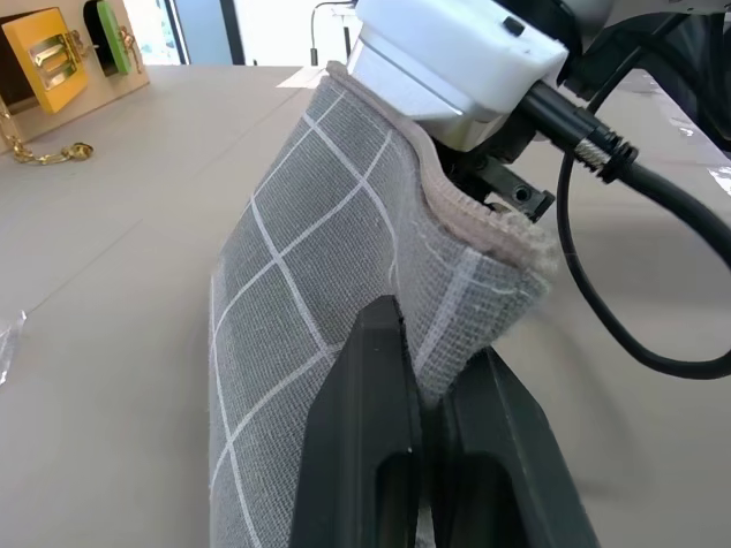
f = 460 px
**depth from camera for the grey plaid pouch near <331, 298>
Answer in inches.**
4.4 in

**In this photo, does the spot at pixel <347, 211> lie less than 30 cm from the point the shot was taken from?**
yes

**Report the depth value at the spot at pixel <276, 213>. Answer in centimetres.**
14.1 cm

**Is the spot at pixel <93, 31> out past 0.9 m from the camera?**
no

